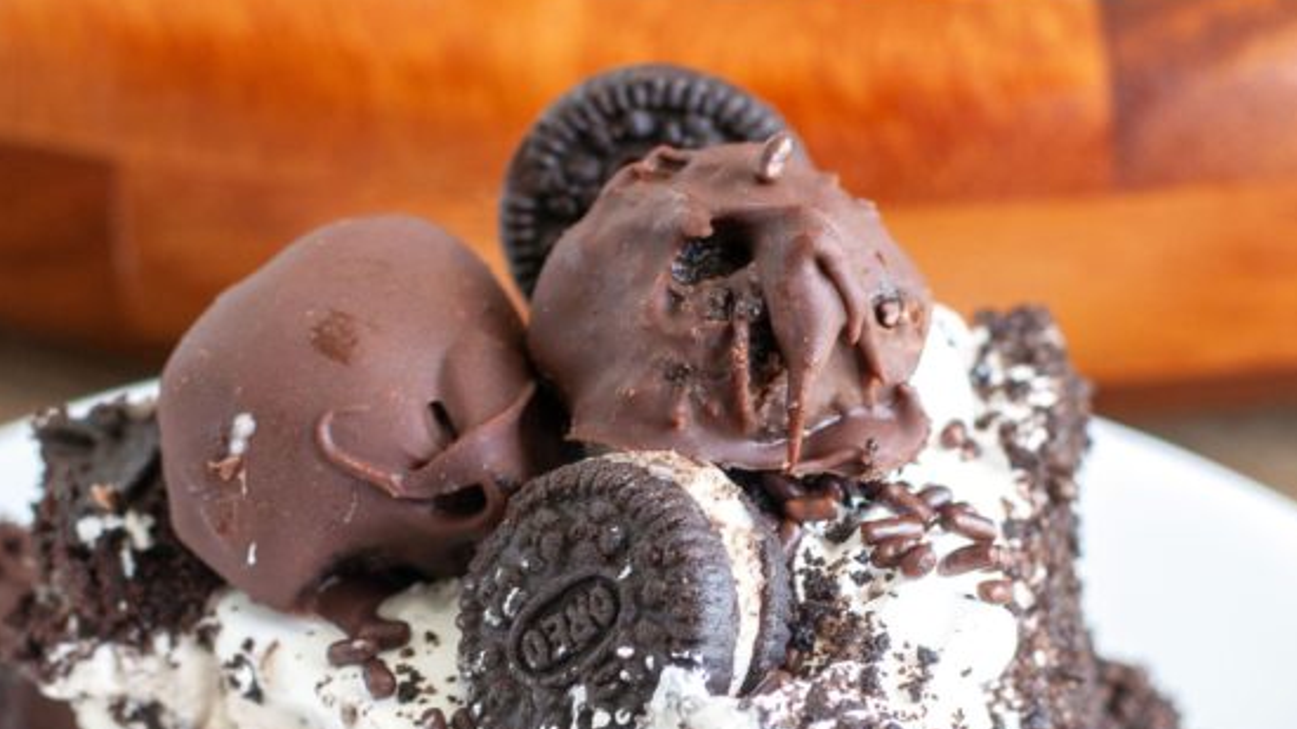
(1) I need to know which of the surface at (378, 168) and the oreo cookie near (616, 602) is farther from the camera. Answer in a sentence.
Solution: It would be the surface at (378, 168).
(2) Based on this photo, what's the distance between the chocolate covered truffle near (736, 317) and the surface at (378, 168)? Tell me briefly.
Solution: Somewhere around 15.6 centimeters.
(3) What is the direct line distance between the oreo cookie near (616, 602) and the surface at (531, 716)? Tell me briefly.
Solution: Approximately 1.3 centimeters.
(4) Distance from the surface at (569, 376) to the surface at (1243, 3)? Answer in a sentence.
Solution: It's about 17.0 centimeters.
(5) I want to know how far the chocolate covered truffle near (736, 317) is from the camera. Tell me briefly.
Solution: About 35.2 centimeters from the camera.
